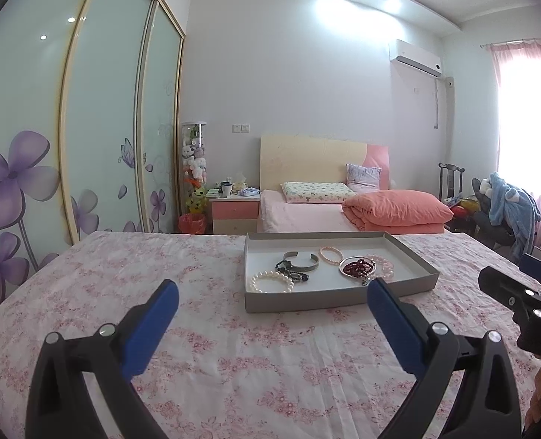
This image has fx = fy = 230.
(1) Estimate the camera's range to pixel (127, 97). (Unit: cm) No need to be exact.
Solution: Looks like 112 cm.
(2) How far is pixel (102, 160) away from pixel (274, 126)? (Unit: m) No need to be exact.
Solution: I get 1.69 m.
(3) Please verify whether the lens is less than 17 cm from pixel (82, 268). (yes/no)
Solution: no
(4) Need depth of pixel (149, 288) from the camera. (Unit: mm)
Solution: Maybe 318 mm.
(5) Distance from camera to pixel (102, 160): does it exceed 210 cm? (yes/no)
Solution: no
